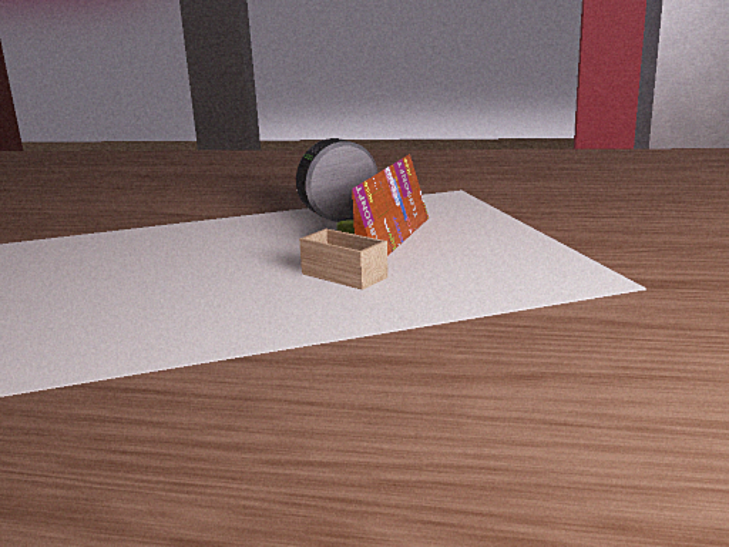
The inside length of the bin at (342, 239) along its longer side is 6.3 centimeters.
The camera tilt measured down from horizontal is 20°.
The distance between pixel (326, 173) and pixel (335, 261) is 17.7 centimeters.
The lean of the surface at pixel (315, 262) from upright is 0°.
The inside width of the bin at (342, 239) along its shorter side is 2.9 centimeters.
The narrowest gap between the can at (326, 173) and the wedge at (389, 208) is 3.6 centimeters.
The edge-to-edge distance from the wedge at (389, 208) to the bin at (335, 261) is 1.2 centimeters.
